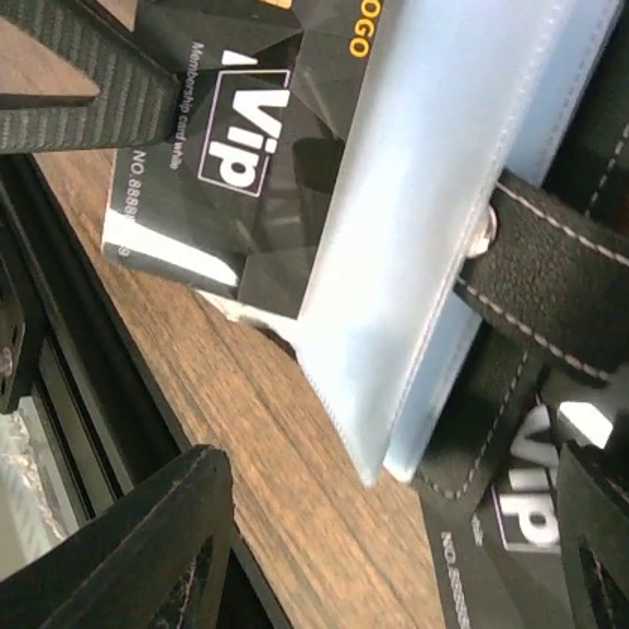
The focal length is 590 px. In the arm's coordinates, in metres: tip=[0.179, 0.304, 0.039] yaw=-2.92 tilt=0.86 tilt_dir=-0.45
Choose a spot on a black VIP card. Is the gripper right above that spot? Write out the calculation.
Black VIP card: pixel (261, 6)
Going straight down, the gripper lands at: (473, 453)
Error right in the image ≈ -0.034 m
Error up in the image ≈ 0.090 m
Image right, in the arm's axes = (cos(yaw), sin(yaw)) = (cos(-2.92), sin(-2.92)) = (-0.976, -0.220)
Image up, in the arm's axes = (-sin(yaw), cos(yaw)) = (0.220, -0.976)
Move = error right × image right + error up × image up = -0.034 × (-0.976, -0.220) + 0.090 × (0.220, -0.976) = (0.053, -0.080) m
New position = tip + move = (0.179, 0.304) + (0.053, -0.080) = (0.232, 0.224) m
Distance to move = √(0.053² + (-0.080)²) = 0.096 m
Lined up (within 0.02 m)? 0.096 ≥ 0.02, so no
